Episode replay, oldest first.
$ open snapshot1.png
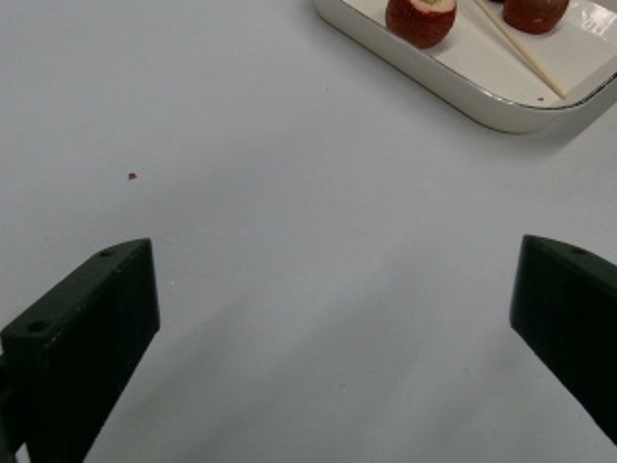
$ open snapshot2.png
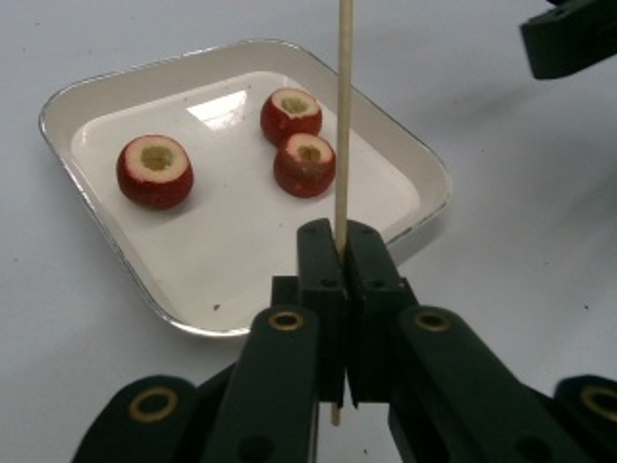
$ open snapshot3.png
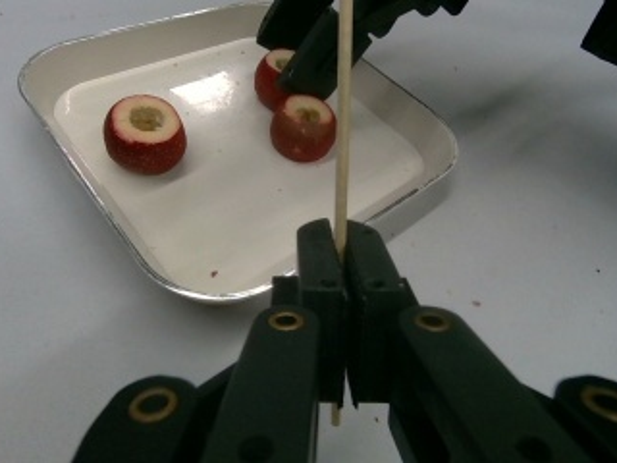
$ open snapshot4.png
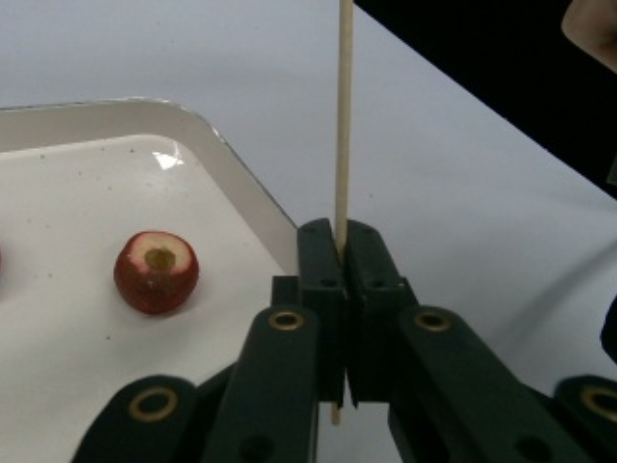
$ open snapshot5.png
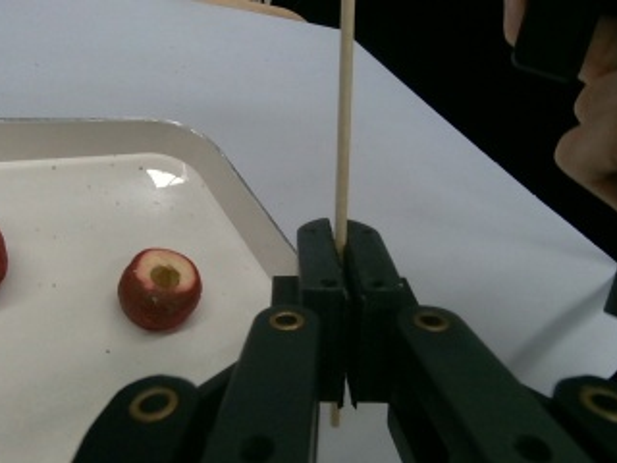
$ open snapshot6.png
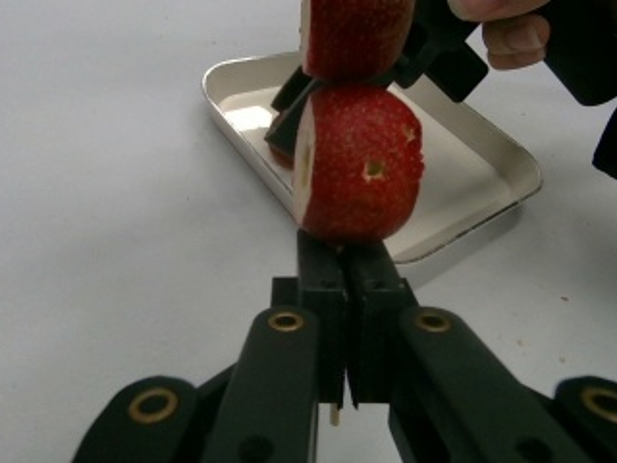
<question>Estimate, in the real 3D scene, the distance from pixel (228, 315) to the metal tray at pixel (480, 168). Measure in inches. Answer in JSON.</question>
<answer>{"estimate_in": 7.0}</answer>
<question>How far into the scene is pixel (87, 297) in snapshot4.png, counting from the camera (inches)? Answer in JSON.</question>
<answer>{"estimate_in": 5.8}</answer>
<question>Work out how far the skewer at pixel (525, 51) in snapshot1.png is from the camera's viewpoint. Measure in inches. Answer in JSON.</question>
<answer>{"estimate_in": 8.2}</answer>
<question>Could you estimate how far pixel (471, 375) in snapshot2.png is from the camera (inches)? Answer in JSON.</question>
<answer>{"estimate_in": 2.3}</answer>
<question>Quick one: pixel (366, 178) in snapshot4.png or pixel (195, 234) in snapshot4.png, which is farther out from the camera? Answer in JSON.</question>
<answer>{"estimate": "pixel (366, 178) in snapshot4.png"}</answer>
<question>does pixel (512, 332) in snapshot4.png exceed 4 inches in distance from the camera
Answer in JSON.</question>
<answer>{"estimate": true}</answer>
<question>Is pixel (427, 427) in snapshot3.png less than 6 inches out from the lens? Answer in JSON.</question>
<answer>{"estimate": true}</answer>
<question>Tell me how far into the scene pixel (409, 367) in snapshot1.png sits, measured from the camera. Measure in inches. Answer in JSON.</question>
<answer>{"estimate_in": 4.8}</answer>
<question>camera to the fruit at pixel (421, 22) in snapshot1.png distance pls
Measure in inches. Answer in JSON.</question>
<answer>{"estimate_in": 7.5}</answer>
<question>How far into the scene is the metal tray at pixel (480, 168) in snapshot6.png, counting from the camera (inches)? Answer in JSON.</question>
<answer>{"estimate_in": 9.8}</answer>
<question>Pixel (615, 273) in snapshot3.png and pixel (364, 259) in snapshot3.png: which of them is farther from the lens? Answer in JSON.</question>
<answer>{"estimate": "pixel (615, 273) in snapshot3.png"}</answer>
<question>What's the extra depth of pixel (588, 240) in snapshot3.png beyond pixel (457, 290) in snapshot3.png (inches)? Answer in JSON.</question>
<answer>{"estimate_in": 1.2}</answer>
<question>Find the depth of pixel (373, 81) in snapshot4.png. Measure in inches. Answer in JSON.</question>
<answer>{"estimate_in": 14.8}</answer>
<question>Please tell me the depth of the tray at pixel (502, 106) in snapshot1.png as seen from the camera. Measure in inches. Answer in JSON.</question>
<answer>{"estimate_in": 6.5}</answer>
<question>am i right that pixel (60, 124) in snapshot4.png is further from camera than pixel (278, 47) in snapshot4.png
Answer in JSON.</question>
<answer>{"estimate": false}</answer>
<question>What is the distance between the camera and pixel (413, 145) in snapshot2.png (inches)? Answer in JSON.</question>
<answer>{"estimate_in": 8.5}</answer>
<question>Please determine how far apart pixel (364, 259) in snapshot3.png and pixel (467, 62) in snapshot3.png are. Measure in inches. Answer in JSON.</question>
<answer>{"estimate_in": 9.6}</answer>
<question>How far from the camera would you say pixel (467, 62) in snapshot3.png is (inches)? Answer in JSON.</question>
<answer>{"estimate_in": 10.9}</answer>
